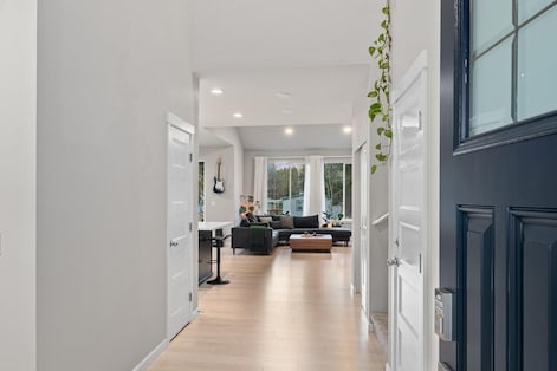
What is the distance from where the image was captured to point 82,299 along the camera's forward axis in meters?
2.45

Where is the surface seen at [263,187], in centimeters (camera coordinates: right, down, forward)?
(-47, 5, 1315)

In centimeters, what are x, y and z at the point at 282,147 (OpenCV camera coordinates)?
(9, -113, 1303)

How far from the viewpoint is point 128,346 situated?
3.06m

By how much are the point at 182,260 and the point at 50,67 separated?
102 inches

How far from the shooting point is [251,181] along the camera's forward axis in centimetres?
1321

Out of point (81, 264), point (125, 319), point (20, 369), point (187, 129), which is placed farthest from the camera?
point (187, 129)

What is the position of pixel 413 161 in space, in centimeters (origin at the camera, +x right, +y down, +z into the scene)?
(73, -13, 248)

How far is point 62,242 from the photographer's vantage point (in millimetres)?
2234

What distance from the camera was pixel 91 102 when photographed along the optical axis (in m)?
2.53

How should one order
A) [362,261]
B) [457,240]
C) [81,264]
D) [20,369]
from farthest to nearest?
[362,261] → [81,264] → [20,369] → [457,240]

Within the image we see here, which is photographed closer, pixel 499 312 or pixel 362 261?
pixel 499 312

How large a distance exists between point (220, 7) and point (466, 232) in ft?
13.6

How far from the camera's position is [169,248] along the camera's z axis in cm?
390

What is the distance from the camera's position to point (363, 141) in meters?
5.27

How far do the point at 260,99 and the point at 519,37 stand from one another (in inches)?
223

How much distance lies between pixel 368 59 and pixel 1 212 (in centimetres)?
345

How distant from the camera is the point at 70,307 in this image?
2320 millimetres

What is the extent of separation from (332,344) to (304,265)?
4.42m

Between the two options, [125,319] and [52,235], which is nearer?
[52,235]

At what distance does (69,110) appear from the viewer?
7.52 feet

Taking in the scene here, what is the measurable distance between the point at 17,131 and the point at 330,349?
3.04 m
